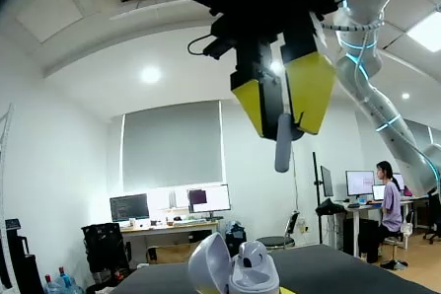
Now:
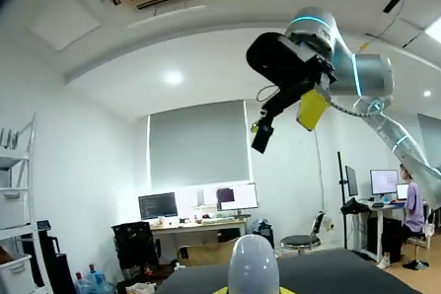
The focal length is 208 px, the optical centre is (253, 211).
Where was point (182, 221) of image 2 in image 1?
[153, 223]
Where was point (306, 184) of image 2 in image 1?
[280, 186]
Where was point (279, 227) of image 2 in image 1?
[252, 229]
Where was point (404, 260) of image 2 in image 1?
[381, 261]
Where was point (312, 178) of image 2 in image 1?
[286, 179]
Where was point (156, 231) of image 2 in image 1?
[127, 233]
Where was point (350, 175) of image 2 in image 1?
[325, 175]
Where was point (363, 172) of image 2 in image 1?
[338, 173]
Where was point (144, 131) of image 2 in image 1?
[118, 131]
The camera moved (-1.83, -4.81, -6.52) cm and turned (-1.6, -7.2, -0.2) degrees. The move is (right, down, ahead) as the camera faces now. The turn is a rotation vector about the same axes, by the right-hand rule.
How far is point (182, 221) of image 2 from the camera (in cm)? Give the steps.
Match in image 1: (153, 223)
Lens distortion: too large to triangulate
Depth by eye ≈ 251.8 cm
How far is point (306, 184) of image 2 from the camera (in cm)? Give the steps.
Match in image 1: (280, 186)
Lens distortion: small
Corrected for the turn = (280, 186) rotated by (1.6, 7.2, 0.2) degrees = (307, 180)
Parallax in y = 180 − 184 = -4 px, too small to triangulate
Depth by eye ≈ 289.2 cm
